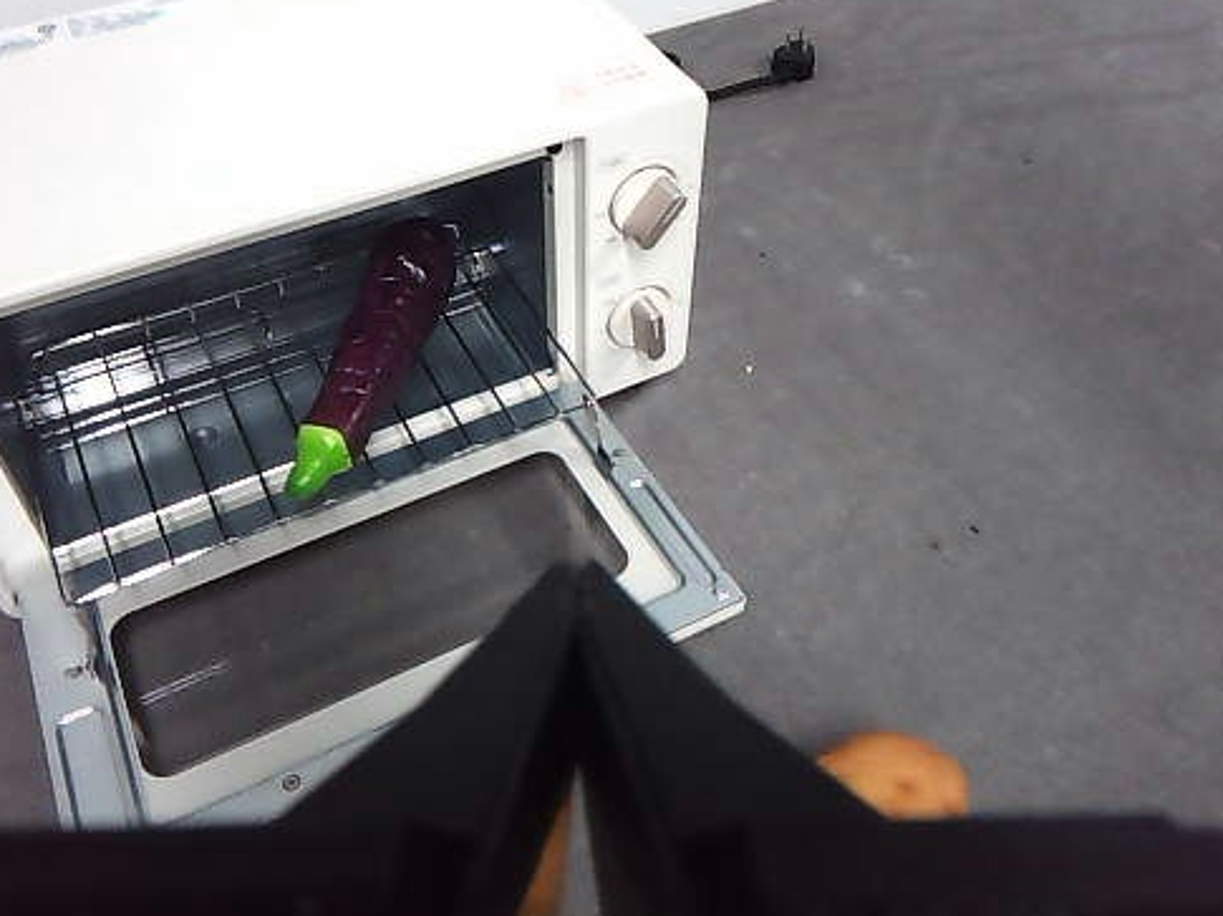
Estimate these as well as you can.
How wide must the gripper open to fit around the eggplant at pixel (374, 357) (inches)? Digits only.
1.3
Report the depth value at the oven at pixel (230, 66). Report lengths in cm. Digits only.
53.0
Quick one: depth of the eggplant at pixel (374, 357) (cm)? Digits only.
52.8
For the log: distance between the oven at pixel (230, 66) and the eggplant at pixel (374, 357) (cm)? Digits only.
15.0
